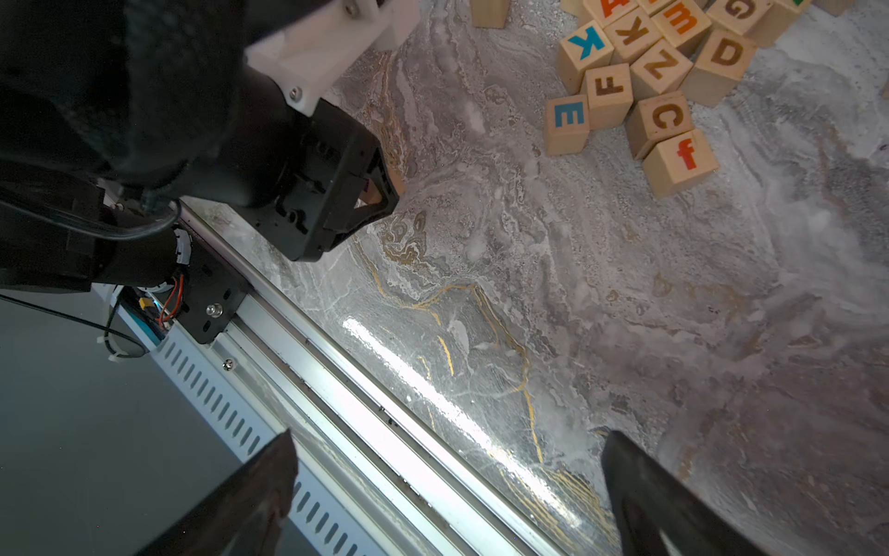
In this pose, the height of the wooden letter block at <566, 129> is 30 millimetres.
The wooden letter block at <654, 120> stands 31 millimetres high.
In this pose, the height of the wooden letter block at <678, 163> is 30 millimetres.
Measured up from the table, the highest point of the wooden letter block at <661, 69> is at 30 millimetres.
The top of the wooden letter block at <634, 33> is 30 millimetres above the table.
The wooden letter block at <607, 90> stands 31 millimetres high.
